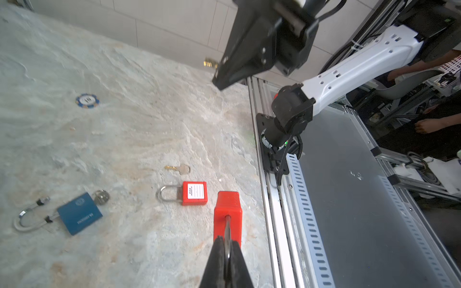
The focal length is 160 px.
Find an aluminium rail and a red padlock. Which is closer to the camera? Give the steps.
Aluminium rail: pixel (270, 212), depth: about 36.0 cm
Red padlock: pixel (228, 212), depth: about 11.5 cm
Compare the depths: 11.5 < 36.0
Answer: red padlock
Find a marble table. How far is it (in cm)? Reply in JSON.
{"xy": [125, 104], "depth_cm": 38.1}
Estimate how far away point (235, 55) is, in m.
0.18
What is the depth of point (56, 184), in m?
0.26
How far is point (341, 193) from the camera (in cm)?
45.3
